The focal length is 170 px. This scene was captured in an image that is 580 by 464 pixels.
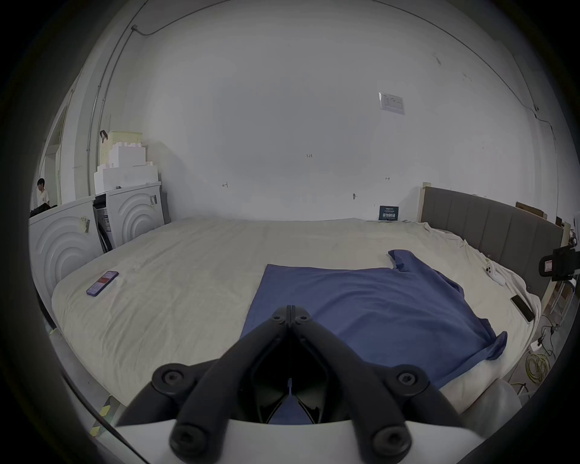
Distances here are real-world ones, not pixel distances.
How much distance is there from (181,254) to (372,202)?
125.9 centimetres

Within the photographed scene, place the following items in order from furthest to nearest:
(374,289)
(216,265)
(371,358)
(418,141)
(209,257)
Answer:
(418,141) > (209,257) > (216,265) > (374,289) > (371,358)

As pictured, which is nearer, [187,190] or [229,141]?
[229,141]

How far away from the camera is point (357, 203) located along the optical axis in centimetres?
120.5

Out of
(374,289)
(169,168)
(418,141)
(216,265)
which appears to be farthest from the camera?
(169,168)

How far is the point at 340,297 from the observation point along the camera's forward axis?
1.330 feet

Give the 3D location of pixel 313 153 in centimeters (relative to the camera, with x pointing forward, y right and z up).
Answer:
(111.7, 15.9, 55.8)

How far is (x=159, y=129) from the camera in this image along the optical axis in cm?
107.8

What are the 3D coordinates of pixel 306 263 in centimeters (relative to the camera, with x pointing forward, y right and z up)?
(59.0, 5.5, -10.7)

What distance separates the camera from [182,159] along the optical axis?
1.17 meters

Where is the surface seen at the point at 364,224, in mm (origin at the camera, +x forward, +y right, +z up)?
(1057, 481, 52)

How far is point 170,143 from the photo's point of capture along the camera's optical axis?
1.12 m

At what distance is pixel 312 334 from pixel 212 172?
4.536ft

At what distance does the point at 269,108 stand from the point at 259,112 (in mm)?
79

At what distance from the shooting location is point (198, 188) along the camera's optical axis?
1.24 meters

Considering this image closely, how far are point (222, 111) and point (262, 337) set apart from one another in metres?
1.48

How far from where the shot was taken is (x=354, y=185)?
1168mm

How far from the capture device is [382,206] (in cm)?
119.5

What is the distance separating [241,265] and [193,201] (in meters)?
1.03

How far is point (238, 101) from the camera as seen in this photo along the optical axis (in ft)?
3.31

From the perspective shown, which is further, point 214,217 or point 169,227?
point 214,217

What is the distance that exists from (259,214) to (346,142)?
0.83 m

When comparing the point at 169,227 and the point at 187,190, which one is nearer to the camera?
the point at 169,227
